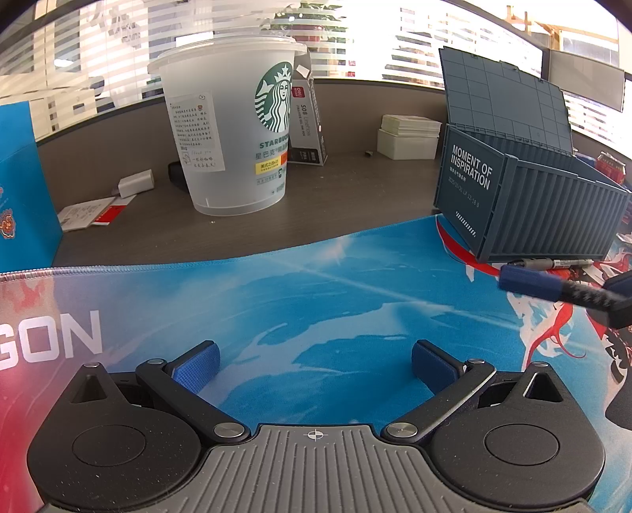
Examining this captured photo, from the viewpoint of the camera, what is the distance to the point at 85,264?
0.23 m

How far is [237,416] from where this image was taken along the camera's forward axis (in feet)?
0.41

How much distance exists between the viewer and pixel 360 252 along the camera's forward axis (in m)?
0.23

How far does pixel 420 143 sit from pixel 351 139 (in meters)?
0.12

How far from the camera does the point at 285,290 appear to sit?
19.6 centimetres

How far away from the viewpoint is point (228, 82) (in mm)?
201

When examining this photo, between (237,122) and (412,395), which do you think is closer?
(412,395)

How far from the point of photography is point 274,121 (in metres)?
0.25

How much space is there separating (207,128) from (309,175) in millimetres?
177

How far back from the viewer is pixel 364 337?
0.543 ft

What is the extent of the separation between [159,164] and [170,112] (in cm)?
17.5

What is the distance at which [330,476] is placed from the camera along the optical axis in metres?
0.04

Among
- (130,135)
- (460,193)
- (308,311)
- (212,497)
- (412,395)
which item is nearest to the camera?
(212,497)

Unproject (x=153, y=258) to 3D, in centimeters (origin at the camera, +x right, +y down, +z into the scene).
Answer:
(-14.5, -1.2, 23.2)

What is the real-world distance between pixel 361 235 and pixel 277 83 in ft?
0.53

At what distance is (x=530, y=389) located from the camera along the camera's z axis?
6.9 centimetres

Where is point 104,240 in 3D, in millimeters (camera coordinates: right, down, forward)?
(-233, -34, 259)

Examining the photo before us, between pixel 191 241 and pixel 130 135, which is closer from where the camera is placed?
pixel 191 241

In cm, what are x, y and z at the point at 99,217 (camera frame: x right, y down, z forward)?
(-28.3, -7.0, 30.2)

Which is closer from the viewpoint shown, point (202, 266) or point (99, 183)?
point (202, 266)

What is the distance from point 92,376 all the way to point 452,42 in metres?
0.67

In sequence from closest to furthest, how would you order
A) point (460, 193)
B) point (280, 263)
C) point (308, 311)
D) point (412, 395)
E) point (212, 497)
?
point (212, 497) < point (412, 395) < point (308, 311) < point (280, 263) < point (460, 193)

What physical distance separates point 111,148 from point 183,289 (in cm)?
32.3
